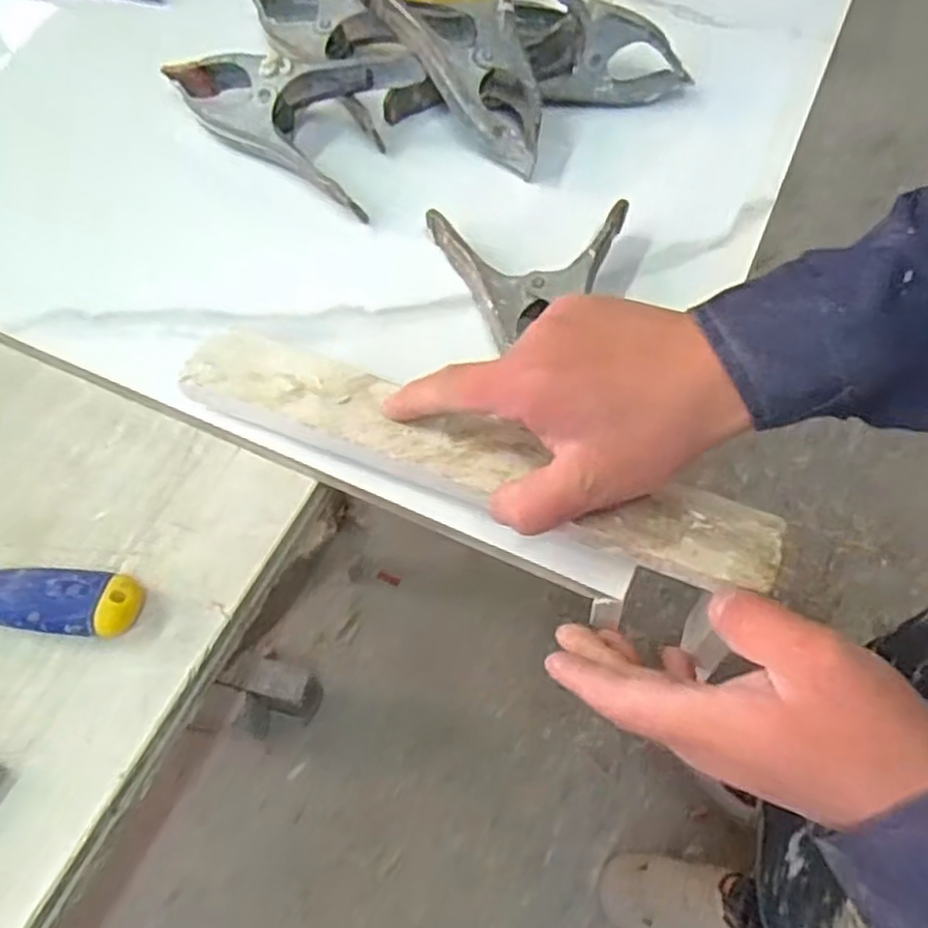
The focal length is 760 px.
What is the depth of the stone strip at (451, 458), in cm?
37.0
